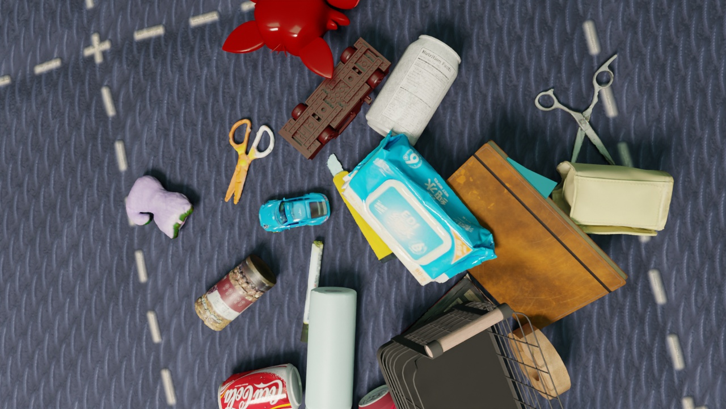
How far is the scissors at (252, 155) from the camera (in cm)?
76.0
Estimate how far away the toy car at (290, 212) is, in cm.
74.2
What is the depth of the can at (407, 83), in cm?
70.6
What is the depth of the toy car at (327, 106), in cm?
72.3
